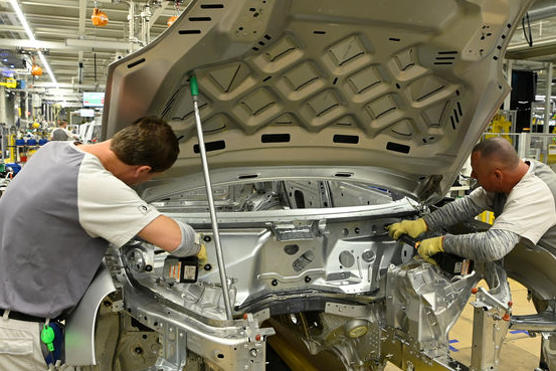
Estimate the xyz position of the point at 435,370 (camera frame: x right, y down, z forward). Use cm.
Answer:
(69, 81, 236)

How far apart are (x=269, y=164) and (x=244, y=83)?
49cm

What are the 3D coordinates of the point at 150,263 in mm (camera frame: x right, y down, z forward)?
(-491, 303, 2127)

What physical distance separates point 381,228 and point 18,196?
173cm

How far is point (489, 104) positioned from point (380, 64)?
0.59m

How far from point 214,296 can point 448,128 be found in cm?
134

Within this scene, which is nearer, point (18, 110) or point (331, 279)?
point (331, 279)

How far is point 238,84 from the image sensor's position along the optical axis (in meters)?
2.22

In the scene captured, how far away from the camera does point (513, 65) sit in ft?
57.6

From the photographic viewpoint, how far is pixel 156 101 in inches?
82.6

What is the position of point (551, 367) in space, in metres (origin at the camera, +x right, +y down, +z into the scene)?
(1.37, 0.91, 2.68)

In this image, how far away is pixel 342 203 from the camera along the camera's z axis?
3620mm

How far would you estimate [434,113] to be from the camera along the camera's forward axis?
2.56 m

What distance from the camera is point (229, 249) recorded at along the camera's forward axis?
2549mm

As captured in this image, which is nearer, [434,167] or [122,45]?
[434,167]

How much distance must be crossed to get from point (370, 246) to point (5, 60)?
18.1 metres

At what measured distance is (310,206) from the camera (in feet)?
12.1

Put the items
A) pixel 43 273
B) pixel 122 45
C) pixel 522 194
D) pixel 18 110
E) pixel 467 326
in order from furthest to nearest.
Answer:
pixel 18 110 → pixel 122 45 → pixel 467 326 → pixel 522 194 → pixel 43 273

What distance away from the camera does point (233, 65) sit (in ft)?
6.95

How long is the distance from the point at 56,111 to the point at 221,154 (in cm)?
3383

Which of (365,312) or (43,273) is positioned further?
(365,312)

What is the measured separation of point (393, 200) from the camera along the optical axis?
10.7 feet

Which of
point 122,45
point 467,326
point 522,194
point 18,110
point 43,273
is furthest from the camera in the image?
point 18,110
